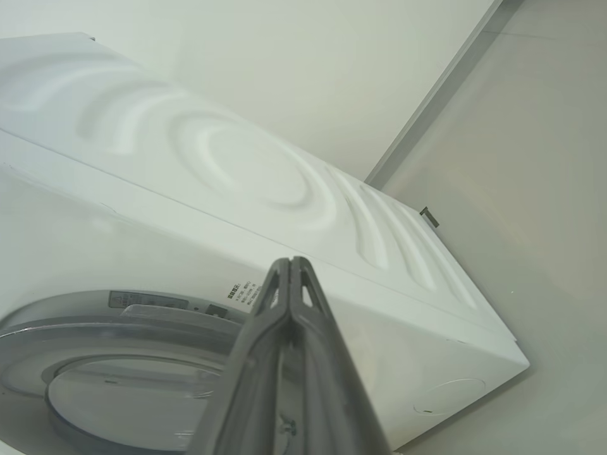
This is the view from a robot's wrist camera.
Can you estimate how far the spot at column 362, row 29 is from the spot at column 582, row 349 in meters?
The spot at column 362, row 29 lies at a distance from the spot at column 582, row 349 of about 0.708 m.

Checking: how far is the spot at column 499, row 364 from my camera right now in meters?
From the viewpoint of this photo, the spot at column 499, row 364 is 0.400 m away.

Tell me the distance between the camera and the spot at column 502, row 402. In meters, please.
Seen from the camera, the spot at column 502, row 402 lies at a depth of 0.487 m.

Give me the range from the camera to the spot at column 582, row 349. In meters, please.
The z-distance from the camera to the spot at column 582, row 349 is 0.430 m.

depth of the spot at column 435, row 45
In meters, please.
From the viewpoint of this photo, the spot at column 435, row 45 is 0.721 m away.

